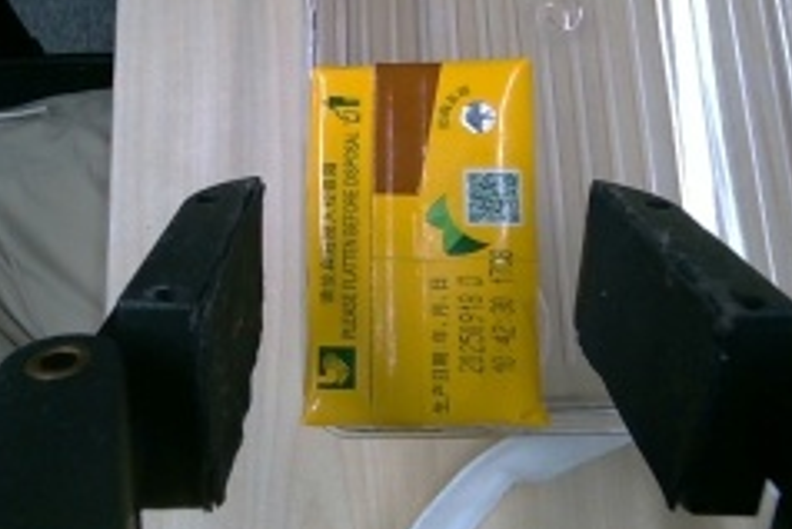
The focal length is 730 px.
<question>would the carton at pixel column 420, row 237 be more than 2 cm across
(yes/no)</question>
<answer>Yes</answer>
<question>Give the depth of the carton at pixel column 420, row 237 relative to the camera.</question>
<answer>12.2 cm</answer>
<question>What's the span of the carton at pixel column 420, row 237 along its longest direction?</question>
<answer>6.2 cm</answer>
